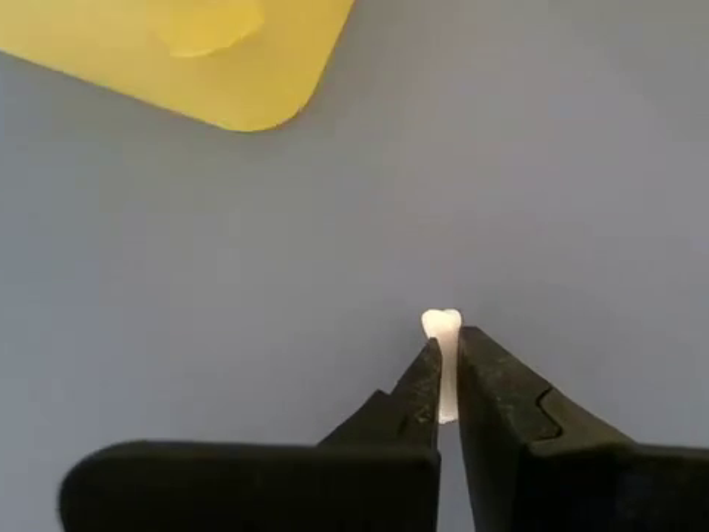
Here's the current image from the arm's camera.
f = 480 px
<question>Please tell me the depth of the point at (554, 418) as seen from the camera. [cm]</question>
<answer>6.4 cm</answer>
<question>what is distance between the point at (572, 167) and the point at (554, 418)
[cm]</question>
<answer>7.6 cm</answer>
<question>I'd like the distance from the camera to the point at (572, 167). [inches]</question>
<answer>4.6 in</answer>
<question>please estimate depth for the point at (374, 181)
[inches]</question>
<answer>4.9 in</answer>
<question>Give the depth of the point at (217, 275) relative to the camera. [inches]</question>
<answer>4.9 in</answer>
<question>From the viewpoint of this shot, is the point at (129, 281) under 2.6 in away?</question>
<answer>no</answer>
